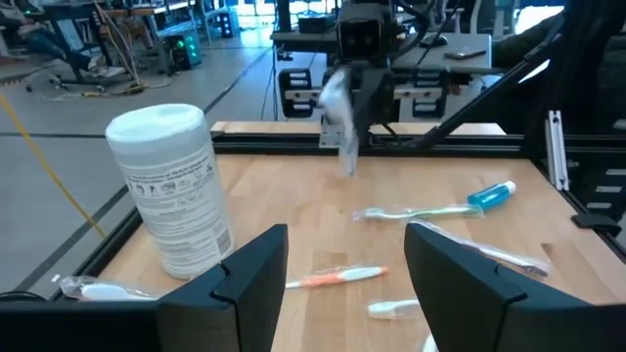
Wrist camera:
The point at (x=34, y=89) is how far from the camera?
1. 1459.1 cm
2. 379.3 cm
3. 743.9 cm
2.

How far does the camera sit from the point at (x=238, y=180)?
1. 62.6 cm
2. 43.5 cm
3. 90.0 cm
1.

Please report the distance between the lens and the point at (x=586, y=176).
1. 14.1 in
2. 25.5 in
2.

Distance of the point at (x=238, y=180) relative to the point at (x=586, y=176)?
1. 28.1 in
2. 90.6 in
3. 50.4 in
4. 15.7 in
1.

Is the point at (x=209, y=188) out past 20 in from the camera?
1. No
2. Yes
1.

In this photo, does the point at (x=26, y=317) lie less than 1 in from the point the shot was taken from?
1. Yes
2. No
2.

